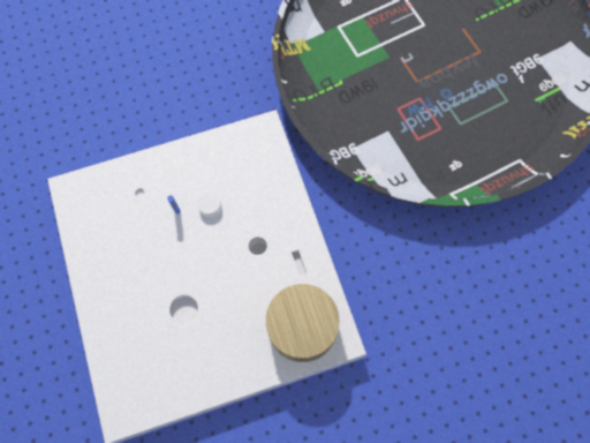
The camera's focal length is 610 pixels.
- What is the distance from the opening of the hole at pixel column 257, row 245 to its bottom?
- ~16 millimetres.
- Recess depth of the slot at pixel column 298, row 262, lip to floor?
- ~6 millimetres.
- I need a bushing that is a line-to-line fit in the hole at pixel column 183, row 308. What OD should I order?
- ~21 millimetres.
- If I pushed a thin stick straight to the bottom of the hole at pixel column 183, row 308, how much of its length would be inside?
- ~8 millimetres.
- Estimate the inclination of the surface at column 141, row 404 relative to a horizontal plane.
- ~0°.
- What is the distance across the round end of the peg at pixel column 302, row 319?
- ~50 millimetres.
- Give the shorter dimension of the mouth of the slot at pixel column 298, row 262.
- ~6 millimetres.
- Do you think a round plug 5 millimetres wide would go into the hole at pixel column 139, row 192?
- Yes.
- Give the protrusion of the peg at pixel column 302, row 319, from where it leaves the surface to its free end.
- ~27 millimetres.
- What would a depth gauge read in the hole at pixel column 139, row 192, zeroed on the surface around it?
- ~3 millimetres.
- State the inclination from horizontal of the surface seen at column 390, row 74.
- ~0°.
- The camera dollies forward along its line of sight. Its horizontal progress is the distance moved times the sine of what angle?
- ~19°.
